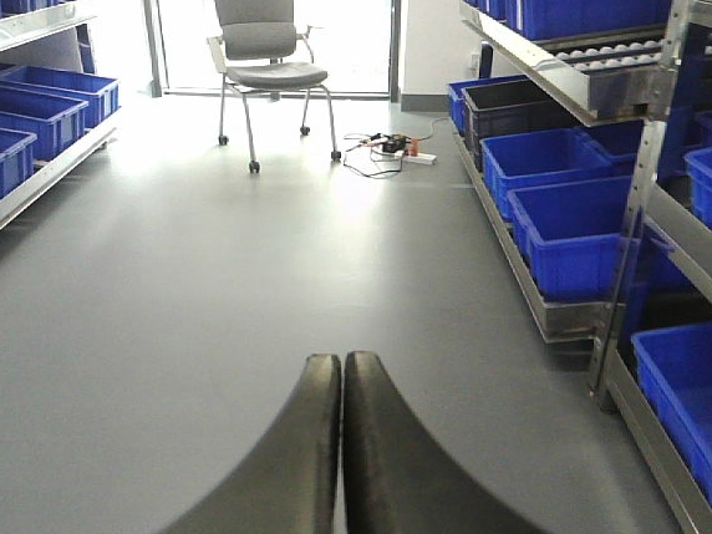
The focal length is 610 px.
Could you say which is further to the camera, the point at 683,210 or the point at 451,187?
the point at 451,187

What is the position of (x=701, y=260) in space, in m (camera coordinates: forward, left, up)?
(1.071, -0.587, 0.011)

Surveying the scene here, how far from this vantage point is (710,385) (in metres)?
1.266

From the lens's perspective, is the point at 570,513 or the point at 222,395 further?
the point at 222,395

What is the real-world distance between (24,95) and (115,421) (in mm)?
1820

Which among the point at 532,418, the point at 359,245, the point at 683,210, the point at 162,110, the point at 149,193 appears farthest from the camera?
the point at 162,110

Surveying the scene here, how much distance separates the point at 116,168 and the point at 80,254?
0.970 metres

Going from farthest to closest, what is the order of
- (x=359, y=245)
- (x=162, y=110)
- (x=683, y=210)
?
(x=162, y=110) → (x=359, y=245) → (x=683, y=210)

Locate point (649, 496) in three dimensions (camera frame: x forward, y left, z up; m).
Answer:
(1.290, -0.593, -0.464)

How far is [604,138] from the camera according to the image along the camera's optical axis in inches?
83.66

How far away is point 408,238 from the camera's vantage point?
93.32 inches

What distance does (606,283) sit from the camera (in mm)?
1523

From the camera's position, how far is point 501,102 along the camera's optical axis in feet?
8.390

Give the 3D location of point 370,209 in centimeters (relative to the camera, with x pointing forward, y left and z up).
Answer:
(261.5, -6.1, 24.4)

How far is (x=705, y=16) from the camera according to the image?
3.516 feet

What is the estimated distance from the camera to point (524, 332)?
180.7cm

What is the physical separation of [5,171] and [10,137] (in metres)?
0.229

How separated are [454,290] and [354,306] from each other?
0.341 m

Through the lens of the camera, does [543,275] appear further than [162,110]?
No

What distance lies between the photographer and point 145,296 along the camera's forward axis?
198.0cm

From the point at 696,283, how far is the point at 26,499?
1.359 m

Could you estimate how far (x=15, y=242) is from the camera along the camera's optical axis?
2.336 m

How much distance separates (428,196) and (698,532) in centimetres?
186.8
